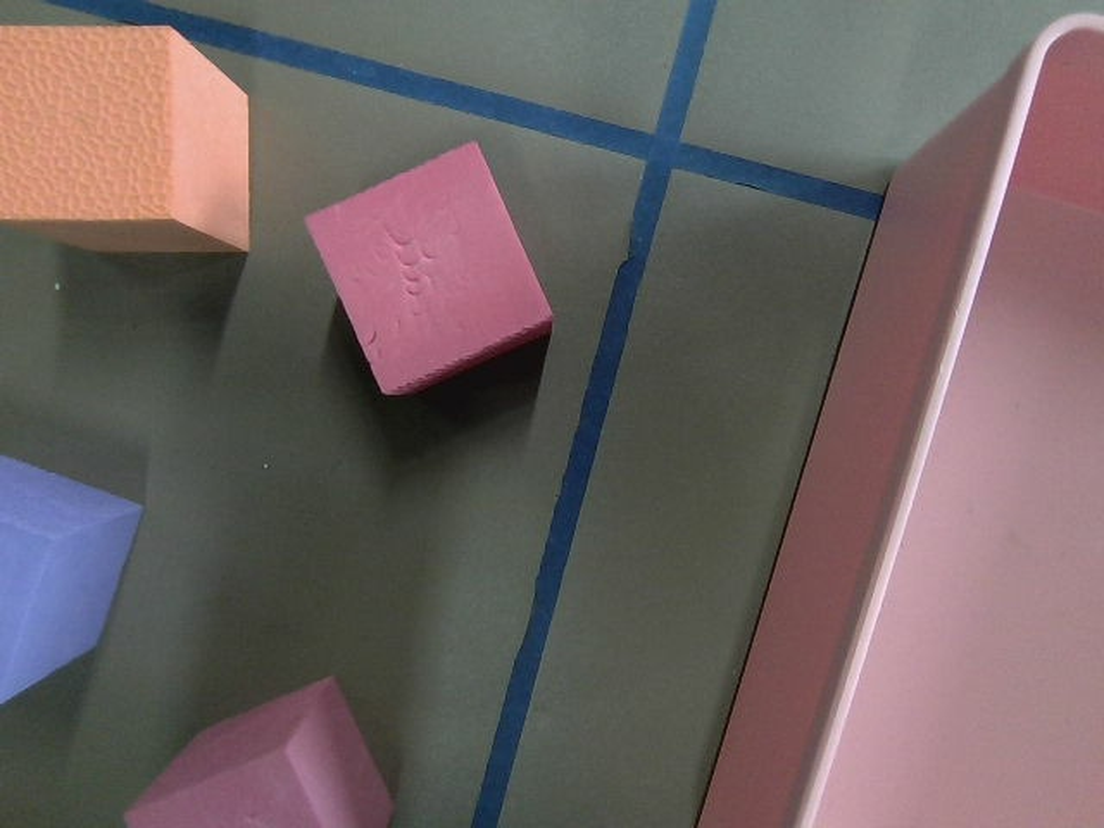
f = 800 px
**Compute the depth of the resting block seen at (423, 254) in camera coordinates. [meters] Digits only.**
0.241

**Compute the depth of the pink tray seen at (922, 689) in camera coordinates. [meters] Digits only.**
0.306

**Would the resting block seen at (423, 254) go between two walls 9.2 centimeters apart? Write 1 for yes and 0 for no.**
1

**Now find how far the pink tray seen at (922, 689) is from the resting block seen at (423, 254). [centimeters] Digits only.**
24.7

